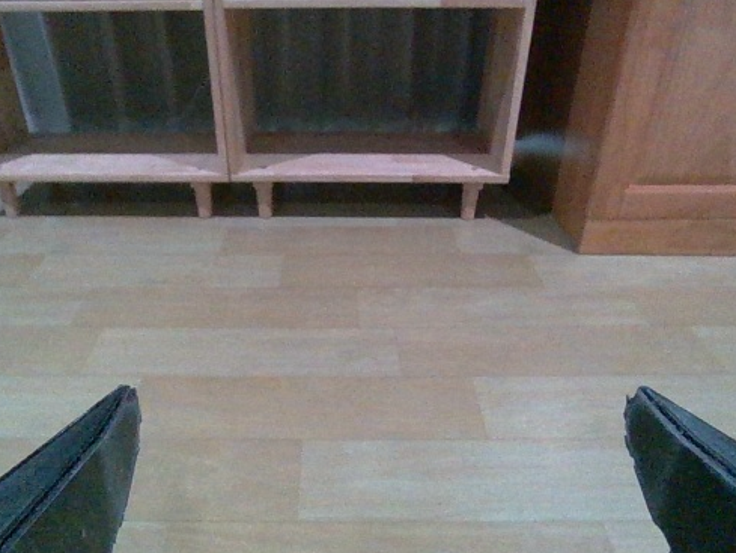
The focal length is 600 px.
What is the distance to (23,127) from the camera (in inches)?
57.10

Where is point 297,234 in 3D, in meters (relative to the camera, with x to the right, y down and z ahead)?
(-0.152, -0.090, 1.273)

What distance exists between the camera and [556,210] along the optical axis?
1344 millimetres

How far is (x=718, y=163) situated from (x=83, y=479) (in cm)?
132.2

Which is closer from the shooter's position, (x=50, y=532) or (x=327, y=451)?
(x=50, y=532)

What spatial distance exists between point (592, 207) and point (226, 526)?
90.6 centimetres

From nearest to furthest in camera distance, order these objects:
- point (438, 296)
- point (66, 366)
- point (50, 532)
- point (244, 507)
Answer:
point (50, 532) → point (244, 507) → point (66, 366) → point (438, 296)

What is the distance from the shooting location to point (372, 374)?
89.8cm

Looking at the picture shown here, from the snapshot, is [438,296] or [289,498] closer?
[289,498]

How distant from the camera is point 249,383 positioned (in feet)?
2.86

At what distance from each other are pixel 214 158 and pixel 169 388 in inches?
27.18

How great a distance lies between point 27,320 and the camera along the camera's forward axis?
97.0cm

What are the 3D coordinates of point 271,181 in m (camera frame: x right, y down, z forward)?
(-0.218, -0.214, 1.342)

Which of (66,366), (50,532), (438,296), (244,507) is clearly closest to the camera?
(50,532)

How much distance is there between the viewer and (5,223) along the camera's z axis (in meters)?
1.27

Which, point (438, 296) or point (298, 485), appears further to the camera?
point (438, 296)

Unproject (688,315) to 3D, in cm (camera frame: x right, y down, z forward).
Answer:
(54.9, 6.7, 105.8)

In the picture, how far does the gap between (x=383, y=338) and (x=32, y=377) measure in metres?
0.54

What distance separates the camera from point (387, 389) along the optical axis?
2.872 feet

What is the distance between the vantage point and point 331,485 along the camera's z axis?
73.0 cm

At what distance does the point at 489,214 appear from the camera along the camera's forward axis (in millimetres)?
1375

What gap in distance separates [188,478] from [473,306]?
0.56 metres

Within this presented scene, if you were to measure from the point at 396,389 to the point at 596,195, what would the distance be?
0.60m
